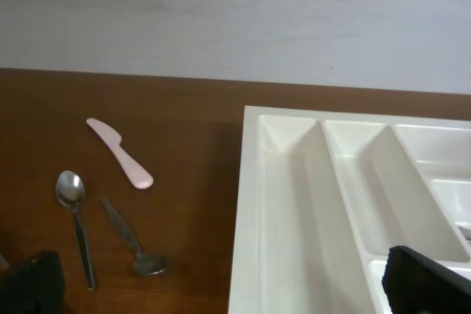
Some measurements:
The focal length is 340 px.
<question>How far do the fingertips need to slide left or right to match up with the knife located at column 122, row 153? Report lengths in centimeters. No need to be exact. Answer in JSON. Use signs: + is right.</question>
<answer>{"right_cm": -13}</answer>
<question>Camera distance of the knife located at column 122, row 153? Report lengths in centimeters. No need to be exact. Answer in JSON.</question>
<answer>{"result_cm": 42}</answer>
